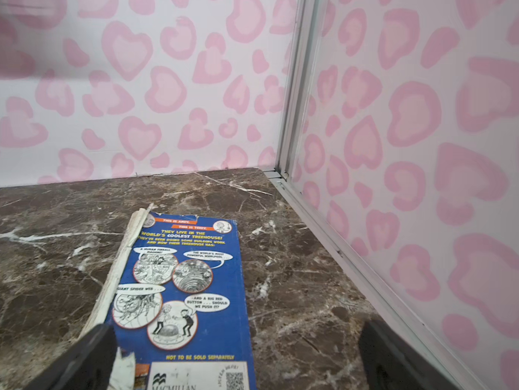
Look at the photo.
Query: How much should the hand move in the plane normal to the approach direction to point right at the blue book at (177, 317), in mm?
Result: Left by 46mm, down by 86mm
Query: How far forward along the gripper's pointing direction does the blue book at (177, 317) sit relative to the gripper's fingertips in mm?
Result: About 78mm
